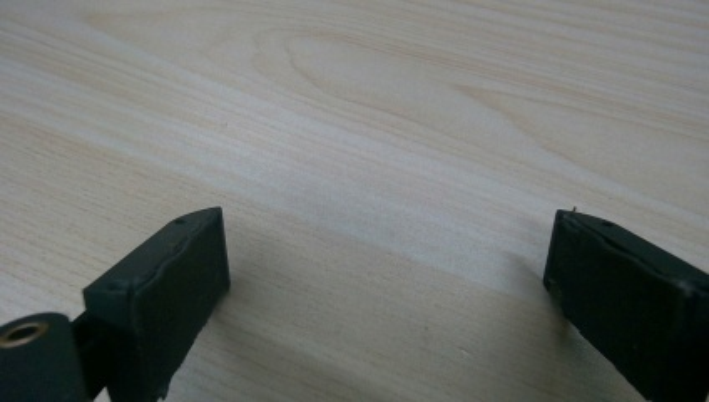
For this image, determine the depth of the point at x=492, y=273.
I'd say 10.2 cm.
What's the distance from my viewpoint to the point at x=181, y=349?
Looks like 6.8 cm.
Which one's nearer, the point at x=604, y=72 or the point at x=305, y=203?
The point at x=305, y=203 is closer to the camera.
Depth reading at the point at x=460, y=260?
Estimated at 10.4 cm.
Tell me how far into the scene the point at x=141, y=161 sits, measured from the camera.
I'd estimate 11.9 cm.
